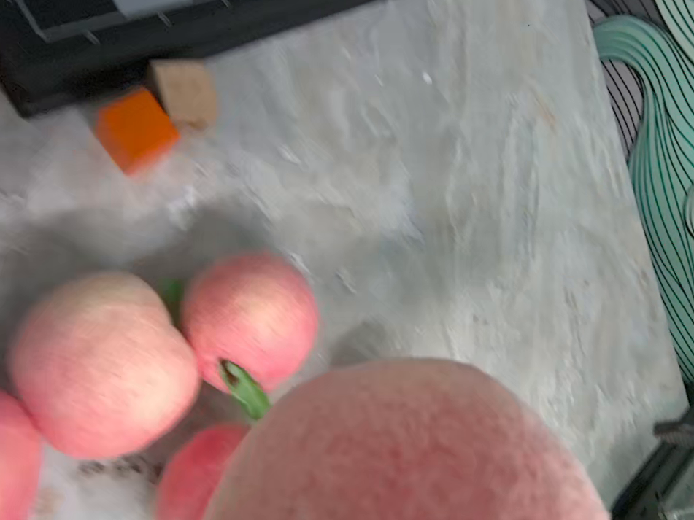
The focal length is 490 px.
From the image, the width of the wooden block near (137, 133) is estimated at 3.7 cm.
